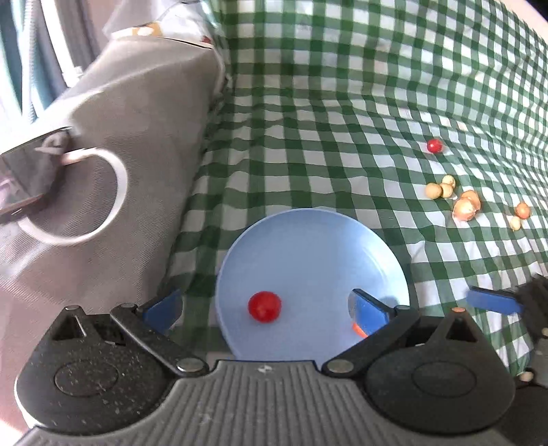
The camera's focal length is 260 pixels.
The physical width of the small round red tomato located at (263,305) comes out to 3.1 cm.
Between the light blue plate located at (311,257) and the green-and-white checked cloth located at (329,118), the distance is 29.9 cm.
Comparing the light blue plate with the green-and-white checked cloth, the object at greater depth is the green-and-white checked cloth.
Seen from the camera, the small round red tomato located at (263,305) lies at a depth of 22.5 cm.
